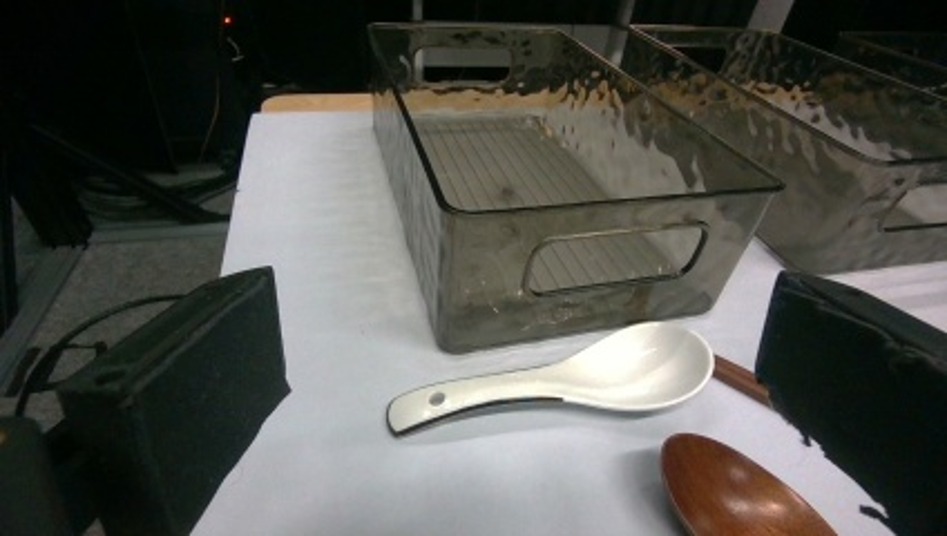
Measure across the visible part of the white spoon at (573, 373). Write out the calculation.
Actual span ≈ 12.3 cm
Endpoints: (417, 388), (713, 360)
Span in pixels = √((713 - 417)² + (388 - 360)²) = 297 px
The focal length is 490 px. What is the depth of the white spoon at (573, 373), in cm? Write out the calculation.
Distance = focal length × actual span / span in pixels = 490 × 12.3 / 297 = 20.3 cm
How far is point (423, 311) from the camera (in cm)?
24.2
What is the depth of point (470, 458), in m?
0.182
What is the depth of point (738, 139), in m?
0.319
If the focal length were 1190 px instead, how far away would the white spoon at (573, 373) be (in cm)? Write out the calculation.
Distance = focal length × actual span / span in pixels = 1190 × 12.3 / 297 = 49.3 cm
